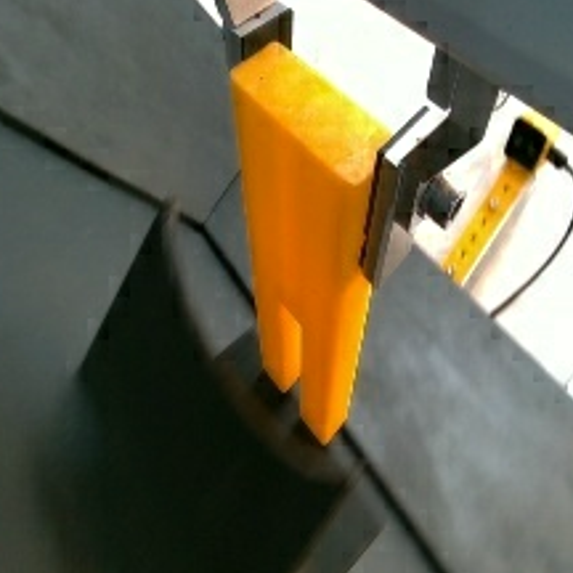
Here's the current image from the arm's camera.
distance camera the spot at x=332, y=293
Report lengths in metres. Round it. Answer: 0.14 metres
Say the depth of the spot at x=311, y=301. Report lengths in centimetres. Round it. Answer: 16 centimetres
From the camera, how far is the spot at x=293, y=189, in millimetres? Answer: 132 millimetres
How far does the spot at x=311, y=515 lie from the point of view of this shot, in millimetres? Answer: 124 millimetres
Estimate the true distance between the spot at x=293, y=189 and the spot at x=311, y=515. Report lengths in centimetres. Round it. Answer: 7 centimetres
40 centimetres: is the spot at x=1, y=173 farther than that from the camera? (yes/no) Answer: no
